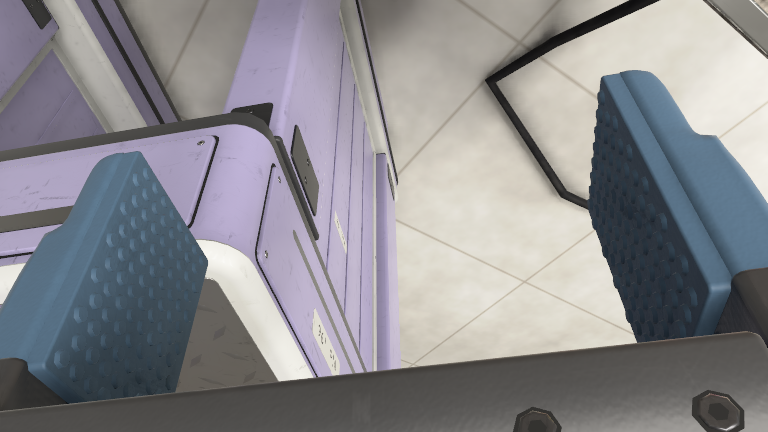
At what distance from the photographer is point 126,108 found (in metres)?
1.137

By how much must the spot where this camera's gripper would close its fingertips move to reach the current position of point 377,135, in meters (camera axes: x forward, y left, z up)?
(1.060, 0.012, 0.158)

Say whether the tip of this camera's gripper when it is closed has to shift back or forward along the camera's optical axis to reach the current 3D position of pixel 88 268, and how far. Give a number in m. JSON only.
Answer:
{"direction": "back", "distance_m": 0.030}

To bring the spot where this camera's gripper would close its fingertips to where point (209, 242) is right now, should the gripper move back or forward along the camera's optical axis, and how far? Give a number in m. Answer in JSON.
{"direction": "forward", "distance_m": 0.196}

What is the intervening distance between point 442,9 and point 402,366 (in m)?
1.421

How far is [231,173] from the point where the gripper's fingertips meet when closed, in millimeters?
262

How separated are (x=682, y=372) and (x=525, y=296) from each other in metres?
1.916

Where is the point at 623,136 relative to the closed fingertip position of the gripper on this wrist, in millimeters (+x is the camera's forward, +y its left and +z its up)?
(-28, -44, 6)

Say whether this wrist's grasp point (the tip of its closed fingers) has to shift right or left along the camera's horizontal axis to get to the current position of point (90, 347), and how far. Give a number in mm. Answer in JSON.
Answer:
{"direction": "left", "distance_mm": 48}

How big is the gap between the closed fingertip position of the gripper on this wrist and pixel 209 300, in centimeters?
24.4

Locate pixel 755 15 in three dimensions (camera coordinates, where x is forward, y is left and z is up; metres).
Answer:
(0.328, -0.210, 0.114)

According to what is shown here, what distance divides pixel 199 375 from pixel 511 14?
105.3 cm

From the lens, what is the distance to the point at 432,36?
1253 millimetres

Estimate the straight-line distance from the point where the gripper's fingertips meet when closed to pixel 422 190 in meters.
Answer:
1.445

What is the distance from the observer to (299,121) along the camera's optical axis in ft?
1.699

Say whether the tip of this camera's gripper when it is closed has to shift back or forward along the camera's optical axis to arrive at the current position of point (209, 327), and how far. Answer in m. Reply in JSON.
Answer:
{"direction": "forward", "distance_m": 0.234}

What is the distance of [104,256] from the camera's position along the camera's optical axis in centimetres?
10.6

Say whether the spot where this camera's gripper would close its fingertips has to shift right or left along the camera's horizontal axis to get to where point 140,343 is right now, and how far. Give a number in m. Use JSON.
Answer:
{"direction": "left", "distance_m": 0.046}

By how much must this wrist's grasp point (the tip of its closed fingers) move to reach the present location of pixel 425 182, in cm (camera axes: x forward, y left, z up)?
(142.0, -11.3, 8.2)

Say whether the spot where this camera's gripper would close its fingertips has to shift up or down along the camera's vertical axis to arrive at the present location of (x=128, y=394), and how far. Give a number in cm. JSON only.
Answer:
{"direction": "down", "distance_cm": 4.1}
